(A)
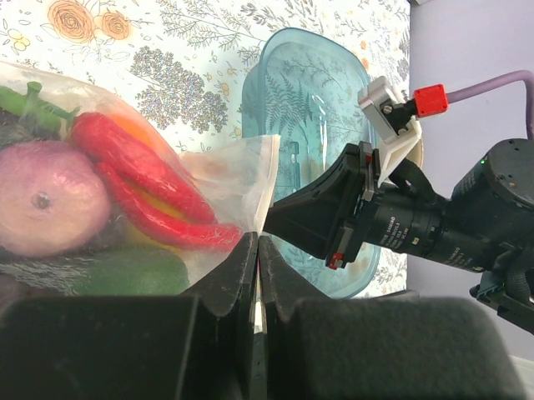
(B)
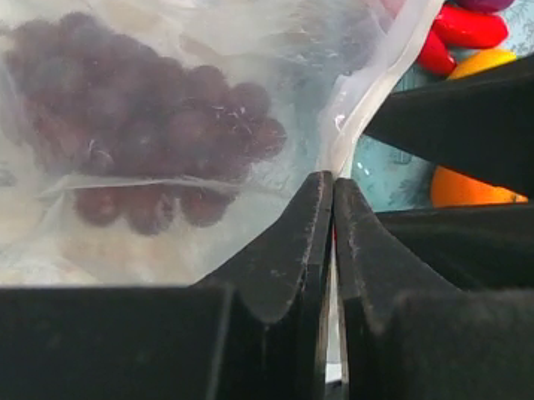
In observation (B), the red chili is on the right.
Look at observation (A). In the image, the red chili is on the left.
